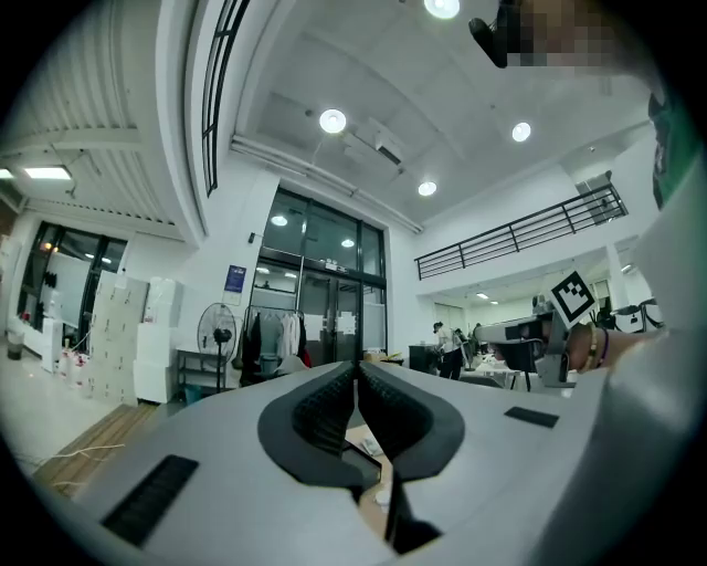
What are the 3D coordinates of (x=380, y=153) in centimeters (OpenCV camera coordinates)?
(64.9, -315.9, 350.1)

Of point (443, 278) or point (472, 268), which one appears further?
point (443, 278)

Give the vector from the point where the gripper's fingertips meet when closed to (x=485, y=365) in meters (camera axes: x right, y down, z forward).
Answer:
(1.614, 0.984, 1.519)

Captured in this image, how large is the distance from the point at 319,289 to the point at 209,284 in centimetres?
225.3

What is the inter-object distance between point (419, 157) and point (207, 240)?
544.8 cm

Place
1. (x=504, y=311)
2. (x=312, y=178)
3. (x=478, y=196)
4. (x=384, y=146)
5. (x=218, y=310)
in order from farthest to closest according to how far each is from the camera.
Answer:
(x=504, y=311), (x=478, y=196), (x=312, y=178), (x=384, y=146), (x=218, y=310)

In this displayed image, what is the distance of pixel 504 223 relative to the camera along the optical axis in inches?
146.53

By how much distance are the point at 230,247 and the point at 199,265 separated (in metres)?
0.63

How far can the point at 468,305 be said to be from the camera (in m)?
7.18

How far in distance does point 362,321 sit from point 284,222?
3179 mm

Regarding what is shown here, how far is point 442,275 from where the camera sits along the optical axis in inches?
197.61

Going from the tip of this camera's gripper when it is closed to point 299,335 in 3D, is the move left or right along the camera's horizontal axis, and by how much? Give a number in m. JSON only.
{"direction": "left", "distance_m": 0.941}

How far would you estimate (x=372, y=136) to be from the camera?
10.596ft

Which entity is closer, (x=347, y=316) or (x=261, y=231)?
(x=261, y=231)

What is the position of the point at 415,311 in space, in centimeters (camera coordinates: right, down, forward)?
(204.9, 98.7, 532.3)

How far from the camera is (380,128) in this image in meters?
3.01

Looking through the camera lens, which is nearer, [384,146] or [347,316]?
[384,146]

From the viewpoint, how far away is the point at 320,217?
4421 millimetres

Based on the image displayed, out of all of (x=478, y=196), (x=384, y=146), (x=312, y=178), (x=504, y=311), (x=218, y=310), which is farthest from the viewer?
(x=504, y=311)

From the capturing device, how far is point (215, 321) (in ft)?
6.74

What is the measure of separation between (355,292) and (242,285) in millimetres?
2709

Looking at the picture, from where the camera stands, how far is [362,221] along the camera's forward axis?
5.19 metres

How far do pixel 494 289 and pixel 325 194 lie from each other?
6037mm

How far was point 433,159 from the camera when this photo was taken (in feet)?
12.86

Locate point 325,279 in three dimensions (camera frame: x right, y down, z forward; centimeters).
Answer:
(-69.0, -5.7, 397.0)

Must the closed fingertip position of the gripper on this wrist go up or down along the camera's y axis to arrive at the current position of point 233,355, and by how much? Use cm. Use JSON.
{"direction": "down", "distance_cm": 115.2}

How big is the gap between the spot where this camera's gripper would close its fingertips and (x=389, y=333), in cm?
484.0
